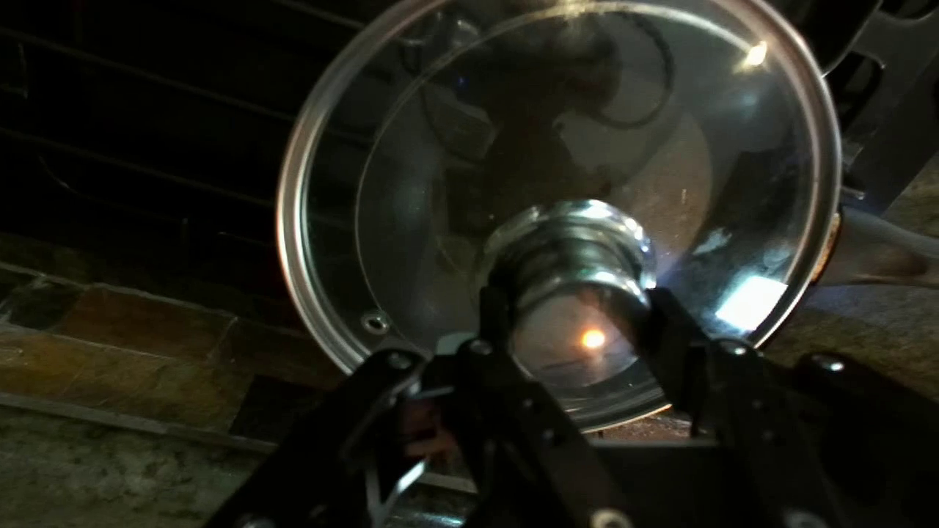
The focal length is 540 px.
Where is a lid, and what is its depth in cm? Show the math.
Position in the image: (494, 107)
Edges: (280, 192), (839, 154)
Apparent size = sqrt((839 - 280)**2 + (192 - 154)**2) = 560 px
Actual size ~ 17.6 cm
Distance from the camera = focal length * actual size / apparent size = 540 * 17.6 / 560 = 17.0 cm
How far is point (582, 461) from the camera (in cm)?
8.1
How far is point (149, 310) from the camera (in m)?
0.381
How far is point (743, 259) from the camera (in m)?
0.194
